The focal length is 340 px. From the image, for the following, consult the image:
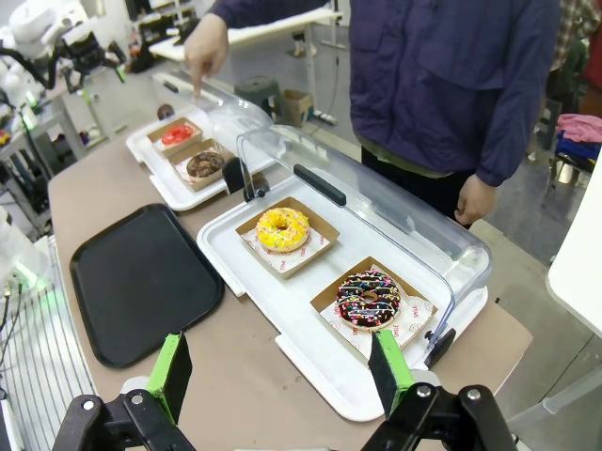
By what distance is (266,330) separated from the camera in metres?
0.504

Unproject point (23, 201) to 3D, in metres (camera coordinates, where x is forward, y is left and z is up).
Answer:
(1.810, 1.945, 0.215)

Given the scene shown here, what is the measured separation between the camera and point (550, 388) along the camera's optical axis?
40.25 inches

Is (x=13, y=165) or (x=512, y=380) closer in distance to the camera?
(x=512, y=380)

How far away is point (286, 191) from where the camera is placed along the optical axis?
70.4cm

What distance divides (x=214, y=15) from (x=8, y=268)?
830mm

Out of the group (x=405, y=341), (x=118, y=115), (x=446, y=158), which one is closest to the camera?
(x=405, y=341)

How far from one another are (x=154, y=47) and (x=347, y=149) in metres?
1.535

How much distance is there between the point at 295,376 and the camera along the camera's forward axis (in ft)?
1.476

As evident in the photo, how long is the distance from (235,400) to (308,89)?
9.244 feet

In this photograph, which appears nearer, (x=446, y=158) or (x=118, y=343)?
(x=118, y=343)

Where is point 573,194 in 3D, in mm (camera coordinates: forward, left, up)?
(1789, -1850, 261)

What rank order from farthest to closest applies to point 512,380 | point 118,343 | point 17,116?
point 17,116 → point 512,380 → point 118,343

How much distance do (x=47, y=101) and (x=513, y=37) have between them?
8.556 ft

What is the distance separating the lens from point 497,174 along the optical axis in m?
0.518

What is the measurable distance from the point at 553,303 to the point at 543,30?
1389mm

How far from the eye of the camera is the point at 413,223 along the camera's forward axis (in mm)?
386

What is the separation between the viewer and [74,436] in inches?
2.49

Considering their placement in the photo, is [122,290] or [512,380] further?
[512,380]

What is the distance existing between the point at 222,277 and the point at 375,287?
0.249m

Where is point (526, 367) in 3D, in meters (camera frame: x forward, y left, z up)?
(1.114, -0.927, -0.560)

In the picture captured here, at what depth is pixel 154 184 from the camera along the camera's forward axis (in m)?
0.749

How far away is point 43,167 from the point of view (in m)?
1.887
